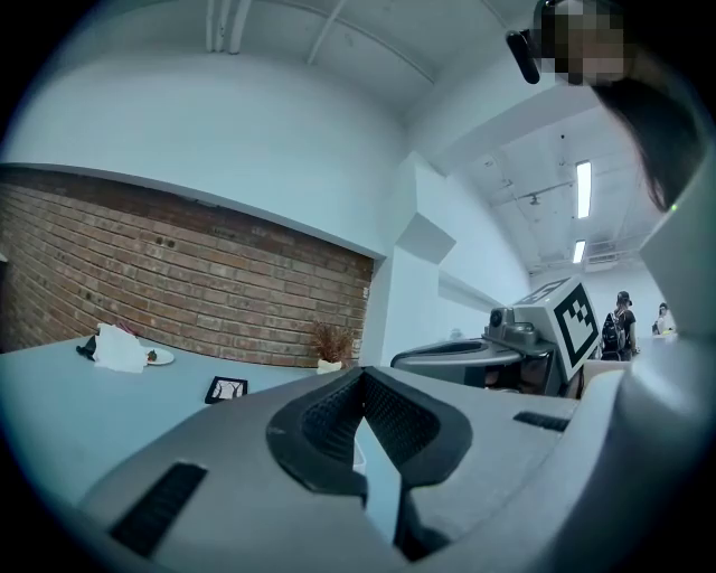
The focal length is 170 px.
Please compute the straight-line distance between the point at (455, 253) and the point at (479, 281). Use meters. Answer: 0.54
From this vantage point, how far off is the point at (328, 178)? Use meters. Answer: 0.81
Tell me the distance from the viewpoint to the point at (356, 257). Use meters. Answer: 1.01
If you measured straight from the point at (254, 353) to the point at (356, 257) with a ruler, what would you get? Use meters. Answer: 0.75
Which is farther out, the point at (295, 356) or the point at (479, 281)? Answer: point at (479, 281)
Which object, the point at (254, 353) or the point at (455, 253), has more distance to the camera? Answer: point at (455, 253)
